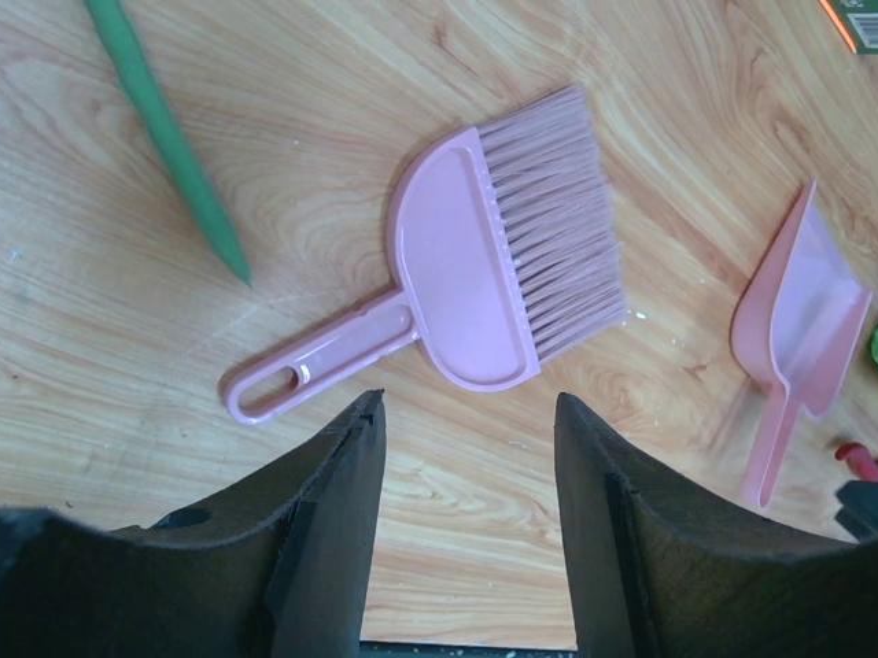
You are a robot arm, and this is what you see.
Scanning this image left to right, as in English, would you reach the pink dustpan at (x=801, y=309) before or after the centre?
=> after
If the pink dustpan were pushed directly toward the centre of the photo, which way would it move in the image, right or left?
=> left
